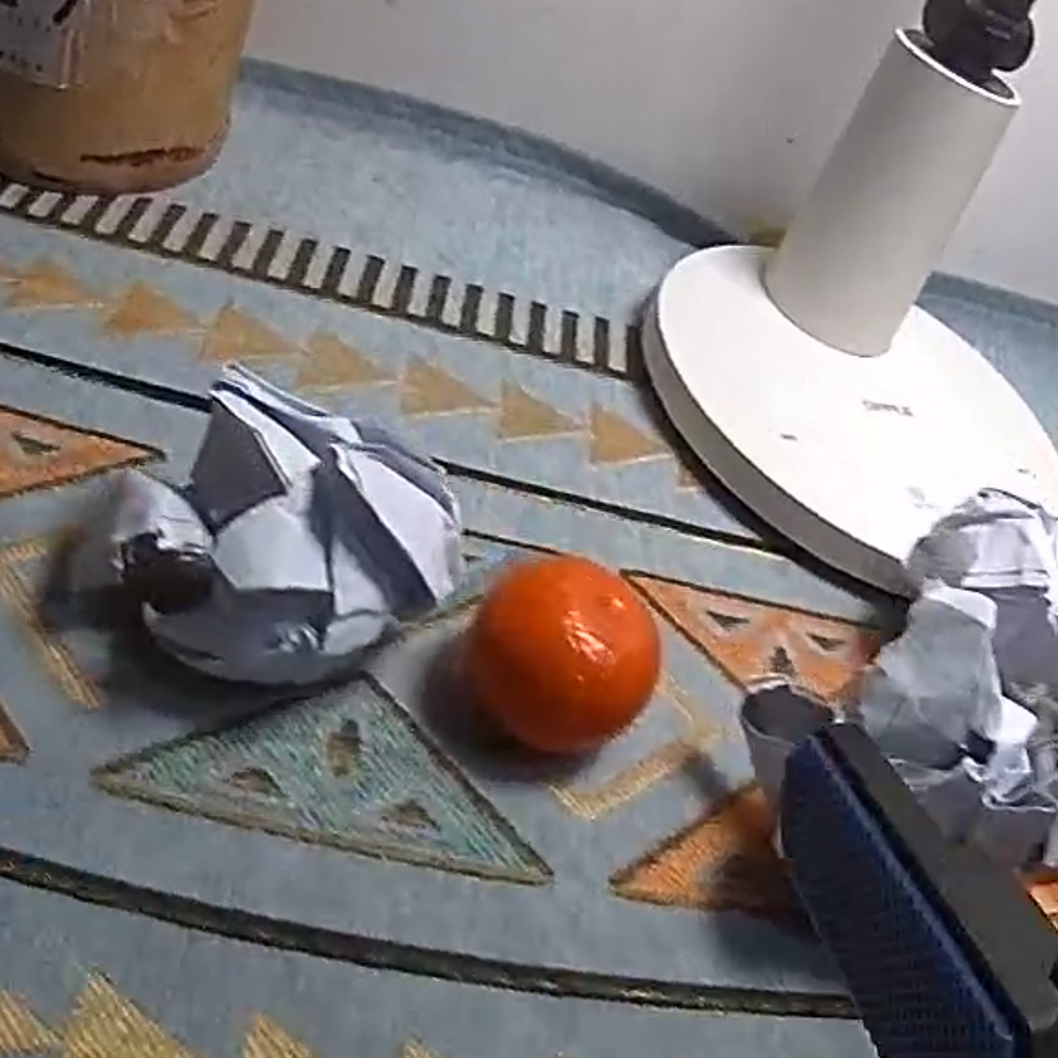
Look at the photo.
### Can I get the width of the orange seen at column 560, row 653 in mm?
37

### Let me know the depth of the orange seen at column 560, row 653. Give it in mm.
206

